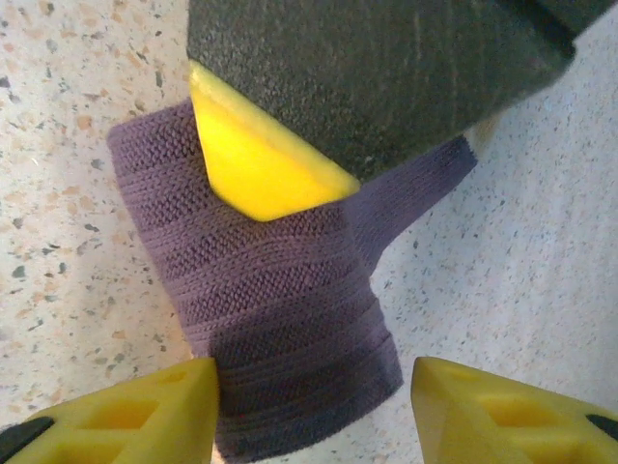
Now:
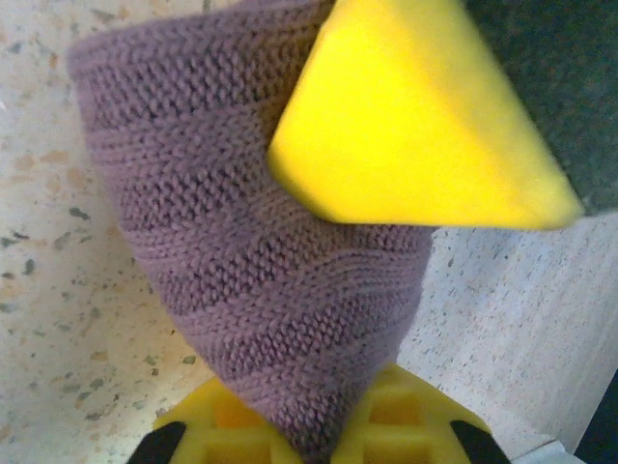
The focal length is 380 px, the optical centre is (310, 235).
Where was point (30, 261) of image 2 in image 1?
[62, 264]
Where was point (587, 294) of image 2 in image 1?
[590, 266]
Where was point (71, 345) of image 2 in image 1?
[97, 326]
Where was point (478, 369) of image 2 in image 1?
[480, 347]
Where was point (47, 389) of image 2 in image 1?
[84, 361]
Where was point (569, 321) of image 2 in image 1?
[577, 295]
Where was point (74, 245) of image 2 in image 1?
[91, 250]
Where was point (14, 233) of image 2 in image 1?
[49, 244]
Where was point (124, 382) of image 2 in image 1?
[139, 356]
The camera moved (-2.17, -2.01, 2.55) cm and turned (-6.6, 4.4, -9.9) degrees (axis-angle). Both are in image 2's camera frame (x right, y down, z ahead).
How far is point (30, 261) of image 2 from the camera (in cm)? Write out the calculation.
Same point in image 1: (62, 264)
Lens distortion: small
Corrected for the turn = (62, 264) rotated by (6.6, -4.4, 9.9) degrees = (19, 172)
Disparity in y = 172 − 261 = -89 px
Pixels from centre = 172 − 235 = -63 px
Depth = (focal length × move down − pixels from centre × move ahead) / disparity = (380 × (-2.01) − (-63) × 2.55) / (-89) = (-763.8 − (-160.65)) / (-89) = -603.15 / (-89) = 6.8 cm
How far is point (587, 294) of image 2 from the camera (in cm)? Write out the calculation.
Same point in image 1: (590, 266)
Lens distortion: small
Corrected for the turn = (590, 266) rotated by (6.6, -4.4, 9.9) degrees = (540, 264)
Disparity in x = 540 − 587 = -47 px
Pixels from centre = 540 − 310 = 230 px
Depth = (focal length × move right − pixels from centre × move ahead) / disparity = (380 × (-2.17) − 230 × 2.55) / (-47) = (-824.6 − 586.5) / (-47) = -1411.1 / (-47) = 30.0 cm
